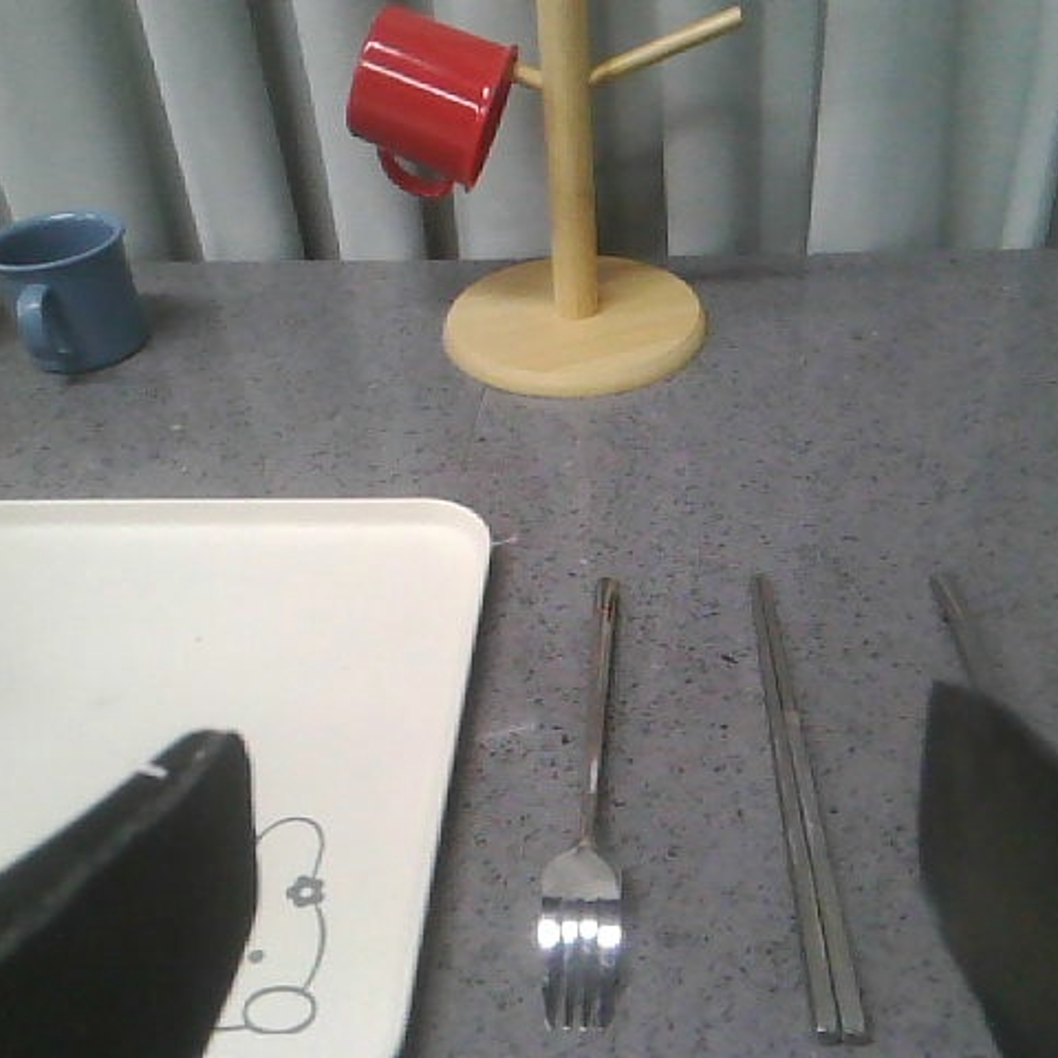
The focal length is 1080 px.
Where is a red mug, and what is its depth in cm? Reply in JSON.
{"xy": [430, 89], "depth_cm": 51.4}
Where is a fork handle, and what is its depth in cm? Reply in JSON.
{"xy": [607, 594], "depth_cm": 44.0}
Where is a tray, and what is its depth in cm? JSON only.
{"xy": [58, 638], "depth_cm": 43.1}
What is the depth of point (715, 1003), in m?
0.31
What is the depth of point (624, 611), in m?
0.43
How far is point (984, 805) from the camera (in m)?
0.10
